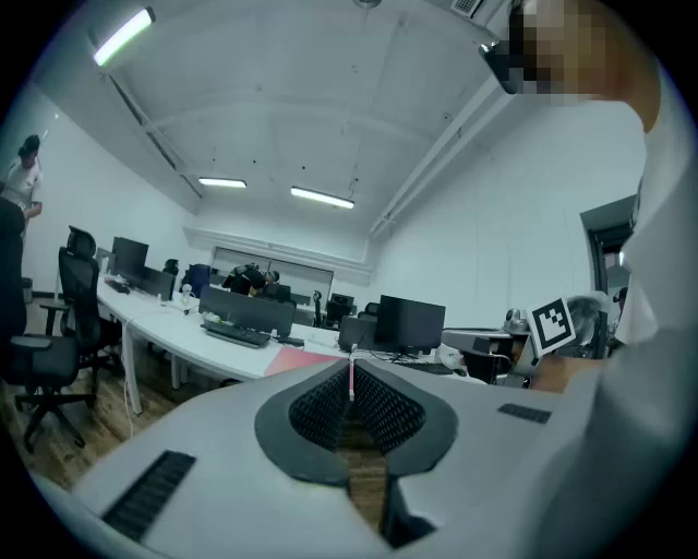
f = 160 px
| camera distance the point at (208, 207) minus the point at (252, 336) | 2.80 m |
| far object the point at (488, 319) vs the point at (315, 185) | The point at (315, 185) |
| depth at the point at (479, 244) | 1.27 m |
| the point at (310, 299) distance from lens | 4.17 m |
| the point at (461, 285) depth estimate | 1.41 m |
